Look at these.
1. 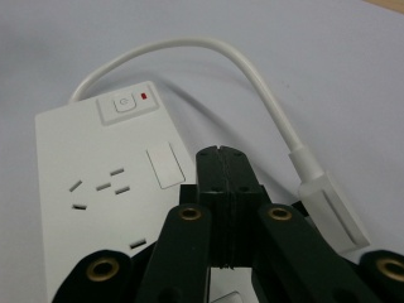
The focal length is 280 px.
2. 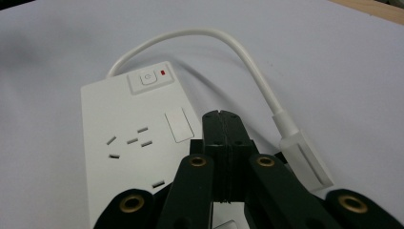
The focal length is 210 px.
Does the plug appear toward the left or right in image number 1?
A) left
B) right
B)
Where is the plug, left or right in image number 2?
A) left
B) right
B)
